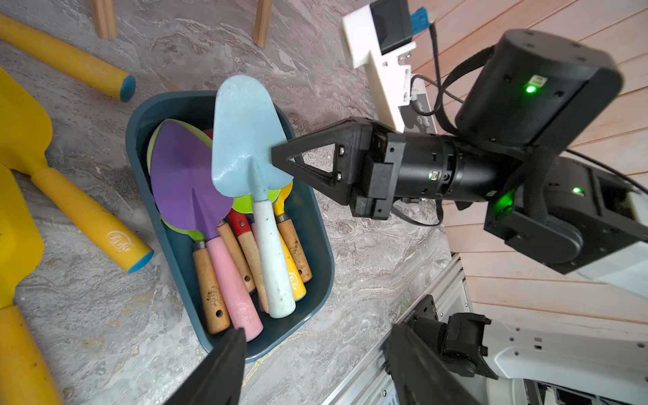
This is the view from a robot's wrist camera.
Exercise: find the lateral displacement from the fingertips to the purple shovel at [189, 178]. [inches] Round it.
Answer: It comes to 5 in to the left.
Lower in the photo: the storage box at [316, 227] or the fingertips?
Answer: In the photo, the fingertips appear lower than the storage box at [316, 227].
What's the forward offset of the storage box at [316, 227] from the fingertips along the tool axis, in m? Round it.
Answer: Close to 0.18 m.
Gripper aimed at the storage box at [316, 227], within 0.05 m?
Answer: no
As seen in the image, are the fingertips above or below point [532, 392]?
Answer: The fingertips appear above point [532, 392] in the image.
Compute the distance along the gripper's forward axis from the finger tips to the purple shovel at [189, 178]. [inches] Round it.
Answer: Approx. 6 in.
